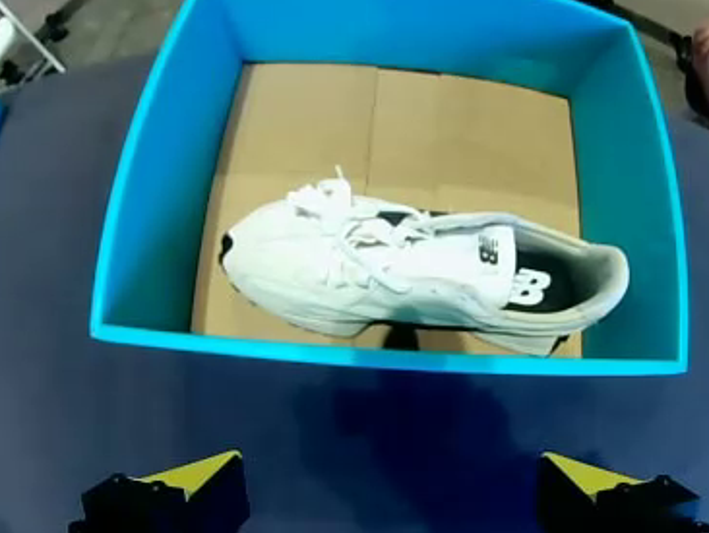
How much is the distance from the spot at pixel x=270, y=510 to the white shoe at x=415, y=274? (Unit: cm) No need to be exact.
24
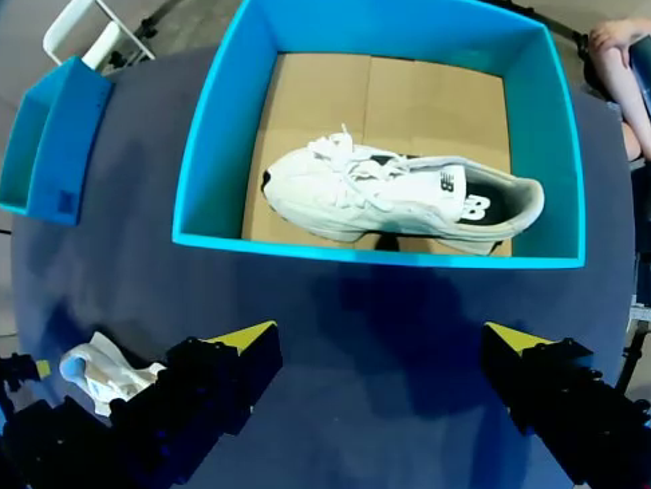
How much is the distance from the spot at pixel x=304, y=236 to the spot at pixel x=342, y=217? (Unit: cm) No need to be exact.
9
